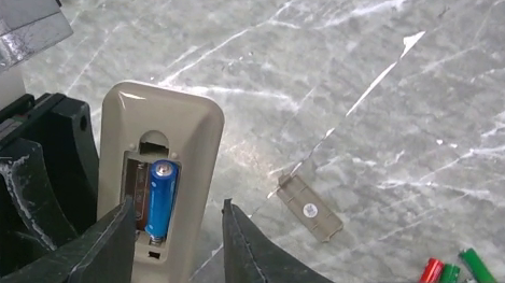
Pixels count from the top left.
Prompt: Within 2 cm, is the end effector aimed at the blue battery at pixel x=164, y=170?
Response: yes

Prompt: What's the sideways correction so the jaws line up with the reddish battery at pixel x=434, y=269? Roughly is fine.
Response: The left-right offset of the reddish battery at pixel x=434, y=269 with respect to the end effector is 18 cm to the right.

